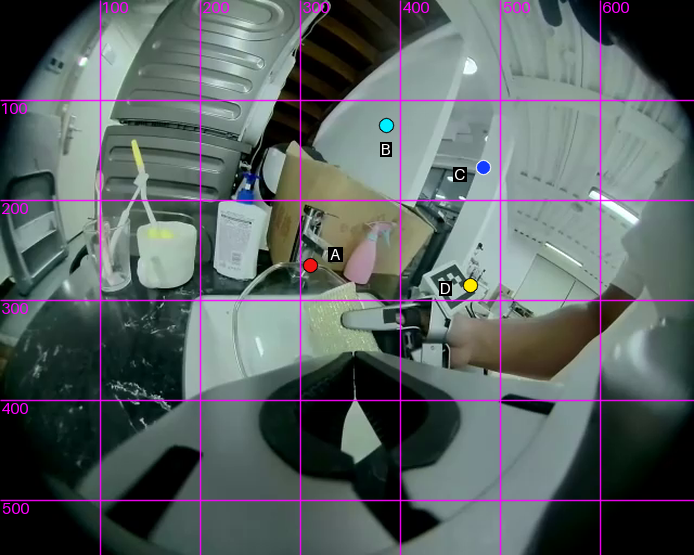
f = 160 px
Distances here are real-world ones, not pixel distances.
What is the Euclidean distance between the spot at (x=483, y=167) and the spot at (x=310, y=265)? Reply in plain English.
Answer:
Straight line: 1837 mm.
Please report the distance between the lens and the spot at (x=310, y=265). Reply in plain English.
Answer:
I'd estimate 387 mm.
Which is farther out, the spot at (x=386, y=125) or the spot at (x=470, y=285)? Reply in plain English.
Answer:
The spot at (x=386, y=125).
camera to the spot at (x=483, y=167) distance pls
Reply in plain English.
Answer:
1126 mm or so.
